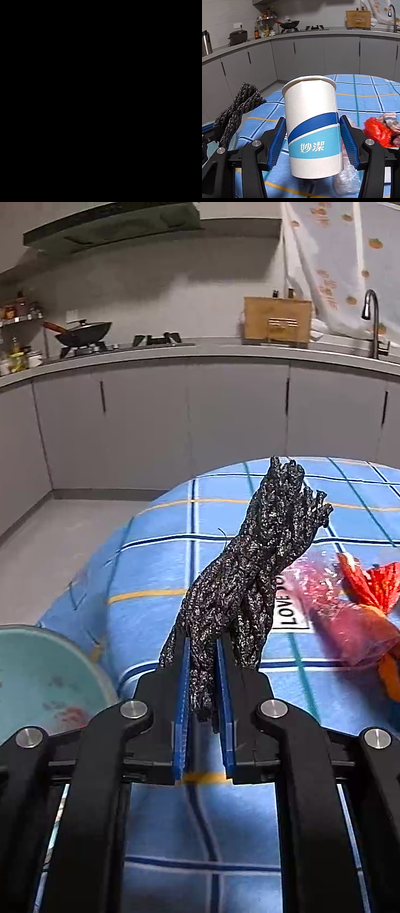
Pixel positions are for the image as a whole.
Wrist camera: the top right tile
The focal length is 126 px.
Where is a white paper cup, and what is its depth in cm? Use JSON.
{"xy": [311, 117], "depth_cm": 9.6}
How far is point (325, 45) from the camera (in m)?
1.408
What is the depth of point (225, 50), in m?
1.060
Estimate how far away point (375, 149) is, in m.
0.066
